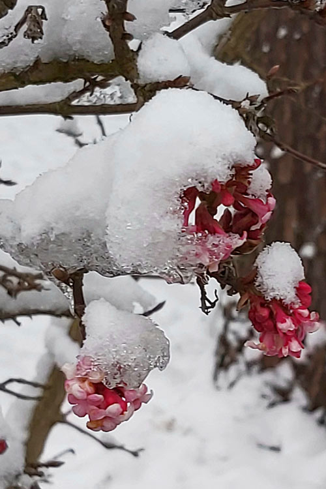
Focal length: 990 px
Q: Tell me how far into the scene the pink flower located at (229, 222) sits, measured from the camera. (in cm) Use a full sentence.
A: The camera is separated from the pink flower located at (229, 222) by 48.7 cm.
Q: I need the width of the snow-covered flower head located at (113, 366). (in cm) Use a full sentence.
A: To grasp the snow-covered flower head located at (113, 366), the gripper must open about 4.2 cm.
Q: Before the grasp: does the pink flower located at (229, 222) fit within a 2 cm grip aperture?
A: no
